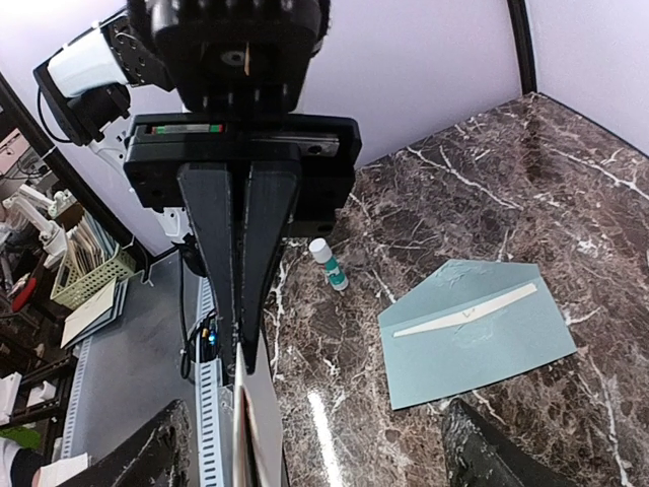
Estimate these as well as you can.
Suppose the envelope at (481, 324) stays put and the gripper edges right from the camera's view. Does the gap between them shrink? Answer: Yes
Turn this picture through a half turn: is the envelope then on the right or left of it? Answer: Left
